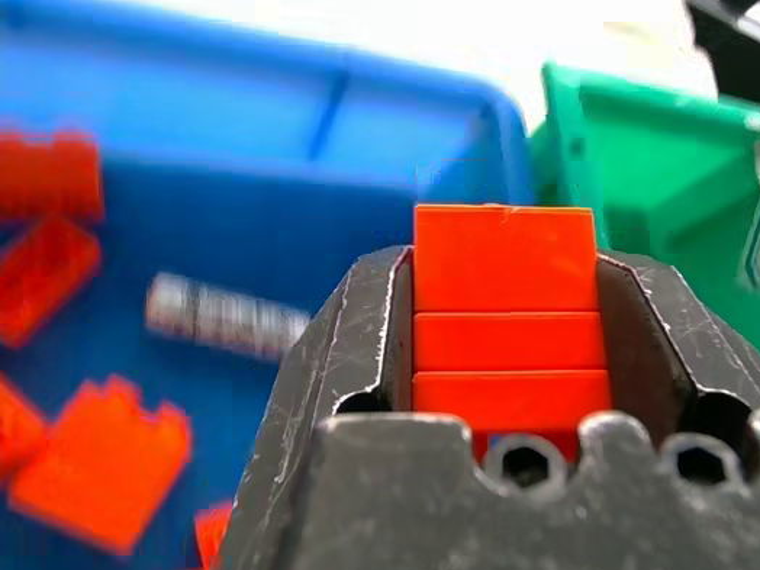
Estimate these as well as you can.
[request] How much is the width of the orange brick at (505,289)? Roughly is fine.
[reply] I'd put it at 0.02 m.
